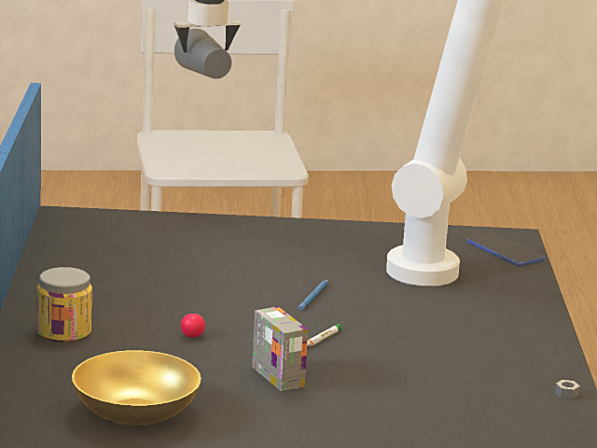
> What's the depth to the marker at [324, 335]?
The camera is 3.00 m from the marker at [324, 335].
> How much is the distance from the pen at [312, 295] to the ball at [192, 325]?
Estimated: 0.28 m.
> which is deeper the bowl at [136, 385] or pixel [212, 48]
I'd go with pixel [212, 48].
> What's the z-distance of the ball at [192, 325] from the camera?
It's 2.96 m away.
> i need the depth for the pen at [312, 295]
Roughly 3.16 m from the viewpoint.
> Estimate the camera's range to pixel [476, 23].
Close to 3.07 m.
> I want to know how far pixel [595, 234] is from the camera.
The depth is 5.92 m.
